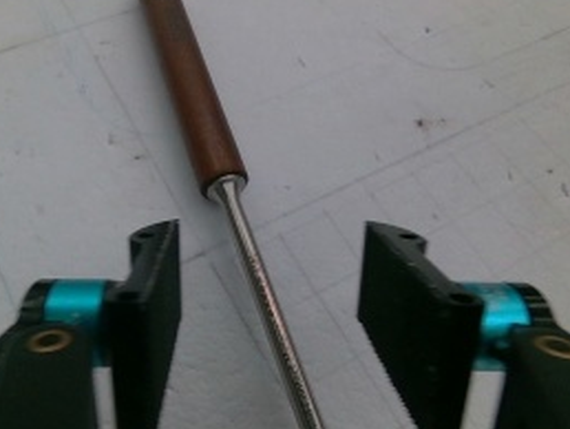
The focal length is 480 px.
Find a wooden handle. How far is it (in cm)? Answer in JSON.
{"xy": [217, 164], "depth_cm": 16.0}
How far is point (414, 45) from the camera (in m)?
0.218
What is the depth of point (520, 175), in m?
0.186
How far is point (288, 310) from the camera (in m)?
0.158
